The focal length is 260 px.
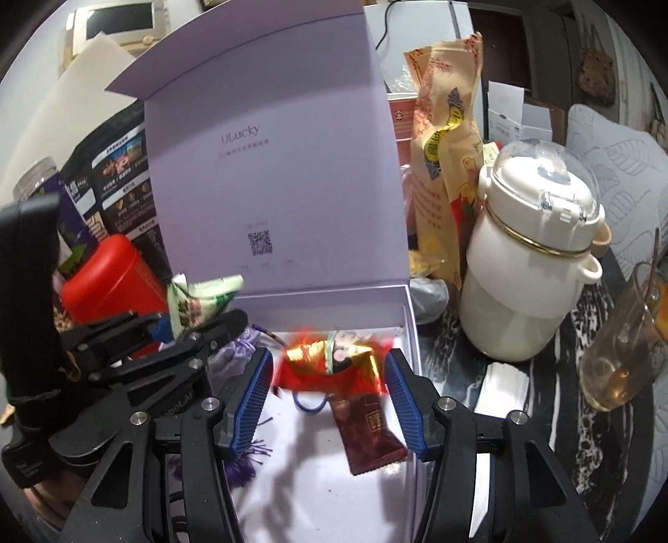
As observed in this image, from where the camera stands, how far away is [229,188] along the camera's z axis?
7.18 inches

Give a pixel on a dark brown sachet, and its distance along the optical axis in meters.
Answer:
(367,434), 0.161 meters

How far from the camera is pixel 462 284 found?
0.617ft

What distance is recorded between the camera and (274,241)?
0.193 metres

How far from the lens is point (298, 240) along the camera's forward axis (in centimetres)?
19.0

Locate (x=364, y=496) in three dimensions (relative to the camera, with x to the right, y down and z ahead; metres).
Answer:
(0.025, 0.147, 0.133)

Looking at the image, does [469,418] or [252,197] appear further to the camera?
[252,197]

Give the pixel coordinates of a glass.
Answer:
(622,355)

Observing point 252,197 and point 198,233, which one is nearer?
point 252,197

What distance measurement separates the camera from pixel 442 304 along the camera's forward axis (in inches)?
7.64

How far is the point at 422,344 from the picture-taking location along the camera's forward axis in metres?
0.211

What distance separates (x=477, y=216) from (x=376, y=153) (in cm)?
8.1

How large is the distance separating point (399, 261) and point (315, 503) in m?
0.190

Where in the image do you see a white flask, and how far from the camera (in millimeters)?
(530, 267), 111 millimeters

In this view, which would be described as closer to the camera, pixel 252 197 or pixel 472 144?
pixel 472 144

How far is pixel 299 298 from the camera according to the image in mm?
212

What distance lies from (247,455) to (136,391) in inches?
5.22

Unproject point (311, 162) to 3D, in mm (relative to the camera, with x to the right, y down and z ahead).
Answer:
(-12, -86, 165)

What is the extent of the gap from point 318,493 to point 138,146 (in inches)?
13.63

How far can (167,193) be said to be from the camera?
0.193 metres
